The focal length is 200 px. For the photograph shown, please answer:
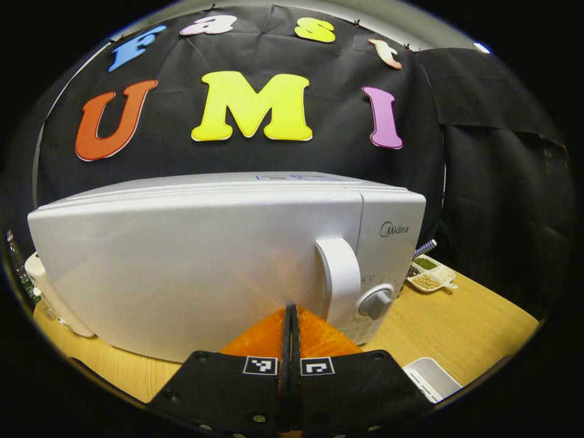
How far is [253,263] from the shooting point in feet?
0.359

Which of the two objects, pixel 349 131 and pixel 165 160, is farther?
pixel 349 131

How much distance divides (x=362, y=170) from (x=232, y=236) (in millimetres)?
582

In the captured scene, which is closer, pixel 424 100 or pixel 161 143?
pixel 161 143

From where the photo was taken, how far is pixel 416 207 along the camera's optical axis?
0.426ft

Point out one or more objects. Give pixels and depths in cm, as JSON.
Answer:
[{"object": "microwave oven", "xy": [224, 256], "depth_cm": 10.4}, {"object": "round knob", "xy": [375, 302], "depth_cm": 14.3}, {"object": "curved vertical handle", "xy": [339, 280], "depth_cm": 10.0}]

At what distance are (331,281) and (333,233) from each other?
0.034 m

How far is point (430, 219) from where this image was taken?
72.3 cm

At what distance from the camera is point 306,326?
0.324 ft

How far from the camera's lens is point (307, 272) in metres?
0.121

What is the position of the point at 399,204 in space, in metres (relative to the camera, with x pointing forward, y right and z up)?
(0.125, 0.078, 0.013)

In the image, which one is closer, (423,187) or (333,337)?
(333,337)

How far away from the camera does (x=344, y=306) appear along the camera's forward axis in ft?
0.346

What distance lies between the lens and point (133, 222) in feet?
0.274

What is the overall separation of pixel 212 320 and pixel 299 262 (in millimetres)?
82

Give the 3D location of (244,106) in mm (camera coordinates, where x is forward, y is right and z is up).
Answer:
(443, -131, 352)

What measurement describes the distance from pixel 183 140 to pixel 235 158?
158 millimetres

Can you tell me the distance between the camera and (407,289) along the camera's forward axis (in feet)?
1.085
